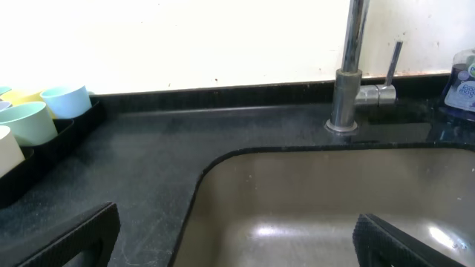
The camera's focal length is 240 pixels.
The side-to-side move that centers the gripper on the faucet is 7 inches right.
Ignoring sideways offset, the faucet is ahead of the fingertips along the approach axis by 11 inches.
